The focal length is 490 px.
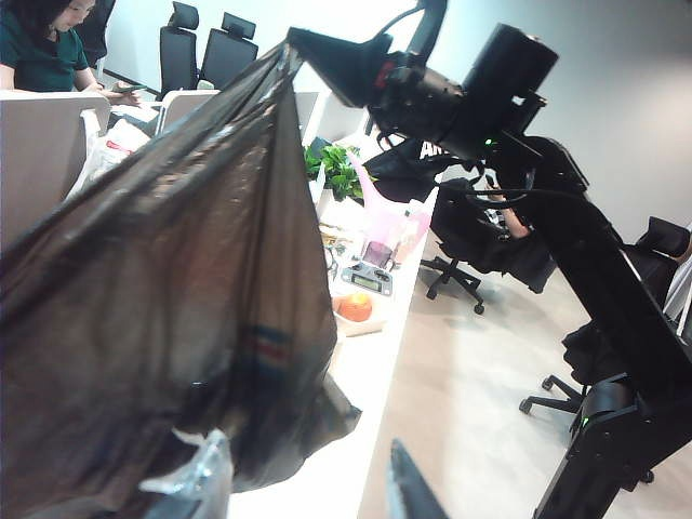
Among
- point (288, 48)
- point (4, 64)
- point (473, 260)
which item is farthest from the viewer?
point (473, 260)

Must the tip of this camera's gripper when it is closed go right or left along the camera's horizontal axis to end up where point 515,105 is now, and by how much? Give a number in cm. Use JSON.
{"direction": "right", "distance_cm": 14.4}

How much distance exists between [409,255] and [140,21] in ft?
14.932

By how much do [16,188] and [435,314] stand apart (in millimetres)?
2682

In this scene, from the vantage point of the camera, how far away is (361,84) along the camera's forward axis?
410 millimetres

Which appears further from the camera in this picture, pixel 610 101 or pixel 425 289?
pixel 610 101

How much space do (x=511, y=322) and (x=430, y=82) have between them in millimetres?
3326

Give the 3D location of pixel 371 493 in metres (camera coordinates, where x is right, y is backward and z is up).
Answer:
(0.056, -1.699, -0.802)

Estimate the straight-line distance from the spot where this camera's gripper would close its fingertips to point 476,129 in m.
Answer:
0.382

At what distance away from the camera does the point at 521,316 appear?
3684 millimetres

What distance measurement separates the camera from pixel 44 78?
1.840m

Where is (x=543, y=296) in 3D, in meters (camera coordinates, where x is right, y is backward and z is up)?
(1.625, -4.251, -0.310)

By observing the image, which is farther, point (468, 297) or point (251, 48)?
point (251, 48)

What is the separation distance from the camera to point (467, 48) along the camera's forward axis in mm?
4426

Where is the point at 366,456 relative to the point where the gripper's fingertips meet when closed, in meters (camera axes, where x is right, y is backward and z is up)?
(0.027, -0.728, -0.290)

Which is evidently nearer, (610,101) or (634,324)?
(634,324)

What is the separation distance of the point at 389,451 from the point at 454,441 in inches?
15.04

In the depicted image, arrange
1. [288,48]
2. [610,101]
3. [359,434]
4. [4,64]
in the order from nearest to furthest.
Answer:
[288,48], [359,434], [4,64], [610,101]

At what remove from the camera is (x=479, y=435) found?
87.43 inches

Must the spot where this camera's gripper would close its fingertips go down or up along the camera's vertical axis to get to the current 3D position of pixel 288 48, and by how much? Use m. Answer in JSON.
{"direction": "up", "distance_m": 0.204}

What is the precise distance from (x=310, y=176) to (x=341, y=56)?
3.931 feet

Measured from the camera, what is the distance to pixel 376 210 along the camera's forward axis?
1.502 m

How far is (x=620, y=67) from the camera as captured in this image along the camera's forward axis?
169.81 inches

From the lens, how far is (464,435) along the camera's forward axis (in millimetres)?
2183

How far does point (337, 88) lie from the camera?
1.341ft

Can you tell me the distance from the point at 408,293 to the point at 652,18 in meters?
4.267

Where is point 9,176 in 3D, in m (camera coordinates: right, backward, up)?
(-0.528, -0.751, 0.128)
